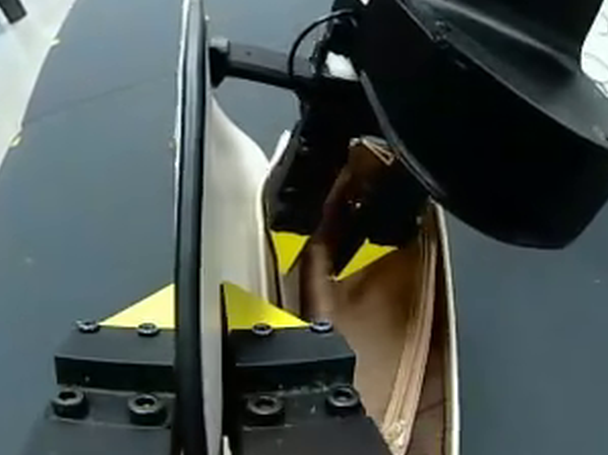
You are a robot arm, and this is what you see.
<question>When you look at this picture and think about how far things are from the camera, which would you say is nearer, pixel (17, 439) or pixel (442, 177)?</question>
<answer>pixel (442, 177)</answer>
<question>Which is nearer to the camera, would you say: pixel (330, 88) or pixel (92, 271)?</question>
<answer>pixel (330, 88)</answer>
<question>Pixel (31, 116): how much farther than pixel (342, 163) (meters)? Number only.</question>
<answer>0.322</answer>
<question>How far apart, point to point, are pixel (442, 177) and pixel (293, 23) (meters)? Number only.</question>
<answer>0.498</answer>
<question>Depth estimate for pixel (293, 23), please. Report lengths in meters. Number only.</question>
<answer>0.517</answer>
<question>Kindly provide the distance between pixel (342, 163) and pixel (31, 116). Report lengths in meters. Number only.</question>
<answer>0.522</answer>
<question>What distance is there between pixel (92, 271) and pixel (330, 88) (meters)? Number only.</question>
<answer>0.293</answer>
